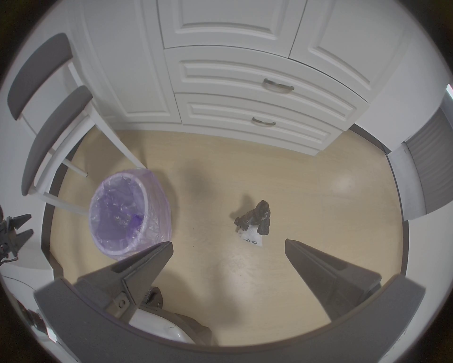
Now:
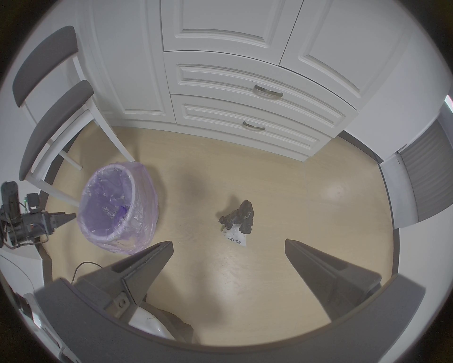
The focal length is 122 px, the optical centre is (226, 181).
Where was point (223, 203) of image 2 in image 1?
[236, 204]
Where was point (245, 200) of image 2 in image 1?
[262, 201]
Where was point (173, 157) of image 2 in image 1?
[181, 159]
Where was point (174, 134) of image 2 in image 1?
[179, 135]
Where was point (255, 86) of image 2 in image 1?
[265, 80]
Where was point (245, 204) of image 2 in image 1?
[261, 204]
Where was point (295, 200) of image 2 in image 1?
[308, 196]
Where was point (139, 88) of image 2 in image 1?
[141, 89]
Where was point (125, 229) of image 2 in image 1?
[141, 241]
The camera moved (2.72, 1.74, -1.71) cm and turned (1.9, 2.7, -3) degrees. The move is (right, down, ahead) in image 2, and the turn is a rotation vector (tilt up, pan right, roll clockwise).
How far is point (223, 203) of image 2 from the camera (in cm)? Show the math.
Same point in image 1: (236, 204)
Lens distortion: small
Corrected for the turn = (236, 204) rotated by (-1.9, -2.7, 3) degrees = (229, 208)
Disparity in x = 229 - 223 = 6 px, too small to triangulate
Estimated depth ≈ 54.5 cm
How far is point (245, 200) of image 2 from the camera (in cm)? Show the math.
Same point in image 1: (262, 201)
Lens distortion: small
Corrected for the turn = (262, 201) rotated by (-1.9, -2.7, 3) degrees = (255, 207)
Disparity in x = 255 - 245 = 10 px
Pixels from centre = 255 - 226 = 29 px
Depth = (focal length · move right - pixels from centre · move ahead) / disparity = (122 · 2.72 - 29 · (-1.71)) / 10 = (331.84 - (-49.59)) / 10 = 381.43 / 10 = 38.1 cm
